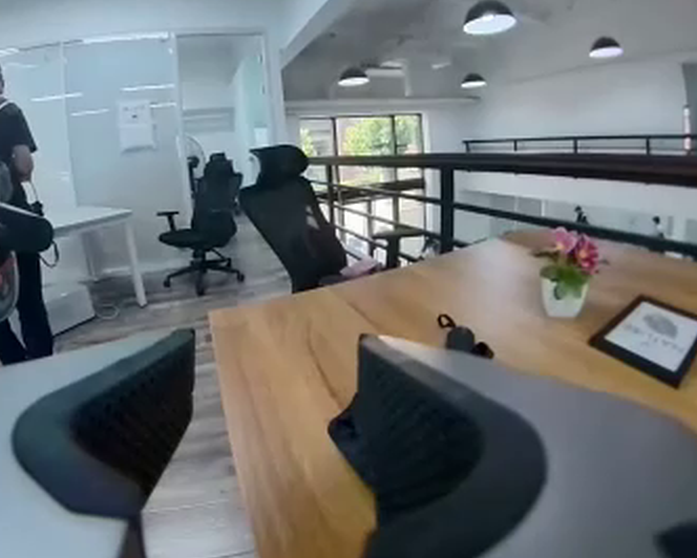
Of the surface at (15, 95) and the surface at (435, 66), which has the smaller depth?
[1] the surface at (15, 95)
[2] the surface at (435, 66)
1
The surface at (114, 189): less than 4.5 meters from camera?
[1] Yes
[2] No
1
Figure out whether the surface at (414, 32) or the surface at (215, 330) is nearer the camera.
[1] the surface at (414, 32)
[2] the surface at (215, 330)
2
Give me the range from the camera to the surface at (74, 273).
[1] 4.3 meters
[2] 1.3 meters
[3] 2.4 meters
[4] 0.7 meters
3
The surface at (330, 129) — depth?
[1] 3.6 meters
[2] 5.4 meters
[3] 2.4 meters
2
